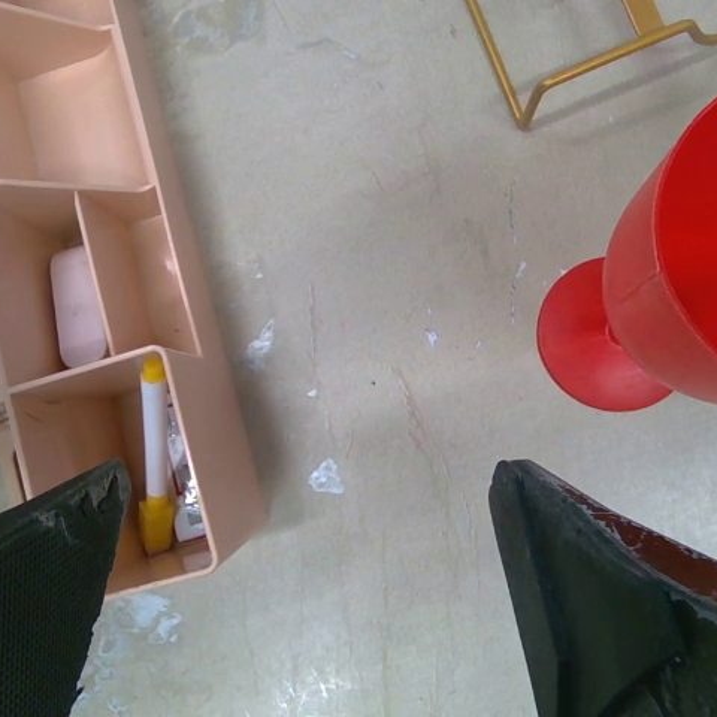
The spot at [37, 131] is 0.03 meters above the table.
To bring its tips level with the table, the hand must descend 0.16 meters.
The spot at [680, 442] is 0.00 meters above the table.
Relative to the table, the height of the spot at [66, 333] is 0.05 meters.
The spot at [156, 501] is 0.03 meters above the table.
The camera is 0.31 meters above the table.
